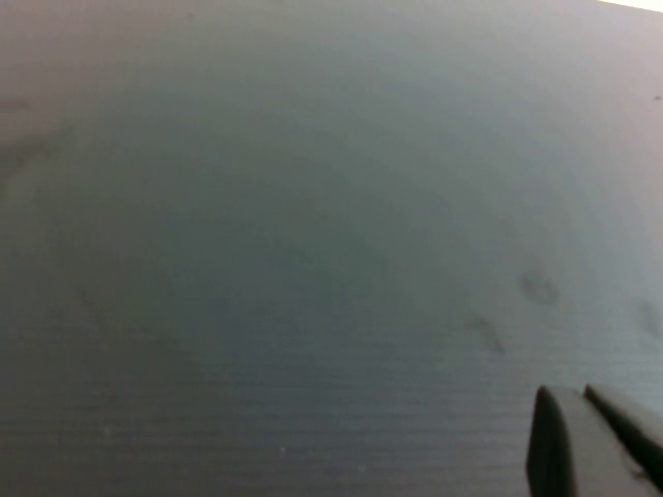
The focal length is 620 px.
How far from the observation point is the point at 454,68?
317 mm

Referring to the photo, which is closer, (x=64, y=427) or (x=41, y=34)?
(x=64, y=427)

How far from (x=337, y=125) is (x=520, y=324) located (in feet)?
0.366

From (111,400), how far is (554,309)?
135mm

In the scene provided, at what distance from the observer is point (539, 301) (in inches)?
7.94

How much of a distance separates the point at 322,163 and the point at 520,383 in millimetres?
107

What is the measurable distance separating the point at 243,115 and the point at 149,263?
0.293 feet

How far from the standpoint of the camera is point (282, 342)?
170 mm

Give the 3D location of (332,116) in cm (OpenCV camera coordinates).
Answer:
(0.4, -5.8, 26.0)

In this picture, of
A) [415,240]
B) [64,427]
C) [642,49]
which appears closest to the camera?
[64,427]

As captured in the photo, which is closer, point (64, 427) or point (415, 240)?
point (64, 427)

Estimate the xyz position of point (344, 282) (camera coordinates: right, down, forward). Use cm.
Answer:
(0.6, 0.8, 19.1)

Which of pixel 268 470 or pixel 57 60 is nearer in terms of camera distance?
pixel 268 470

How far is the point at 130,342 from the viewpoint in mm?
161

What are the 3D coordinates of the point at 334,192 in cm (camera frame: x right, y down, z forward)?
(0.4, -2.3, 22.3)

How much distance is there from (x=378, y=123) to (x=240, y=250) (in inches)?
3.99

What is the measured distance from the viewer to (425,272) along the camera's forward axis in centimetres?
20.1

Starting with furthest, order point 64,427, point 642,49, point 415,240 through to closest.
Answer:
point 642,49
point 415,240
point 64,427

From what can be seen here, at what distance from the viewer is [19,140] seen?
20.9cm

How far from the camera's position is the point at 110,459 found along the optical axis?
139 millimetres

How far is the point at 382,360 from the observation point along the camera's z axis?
0.172m

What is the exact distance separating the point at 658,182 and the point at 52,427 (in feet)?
0.829

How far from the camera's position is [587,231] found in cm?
23.6
